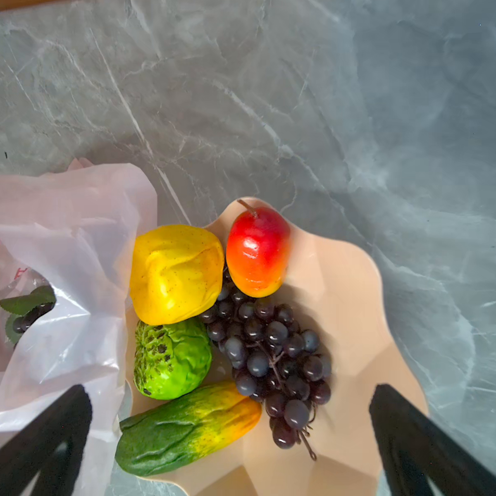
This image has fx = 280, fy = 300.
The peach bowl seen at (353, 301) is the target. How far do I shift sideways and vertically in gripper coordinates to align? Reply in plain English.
Move 9.5 centimetres to the right and 4.9 centimetres down.
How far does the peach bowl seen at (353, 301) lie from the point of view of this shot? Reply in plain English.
It's about 21.5 centimetres away.
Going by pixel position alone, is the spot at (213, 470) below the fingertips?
Yes.
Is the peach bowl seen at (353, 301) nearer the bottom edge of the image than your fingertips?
No.
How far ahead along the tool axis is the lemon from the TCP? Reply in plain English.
Close to 9.6 centimetres.
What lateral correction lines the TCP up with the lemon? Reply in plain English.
For the lemon: 3.7 centimetres to the left.
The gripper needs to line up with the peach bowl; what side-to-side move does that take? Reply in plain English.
9.5 centimetres to the right.
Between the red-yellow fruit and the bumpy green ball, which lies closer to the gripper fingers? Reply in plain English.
That's the red-yellow fruit.
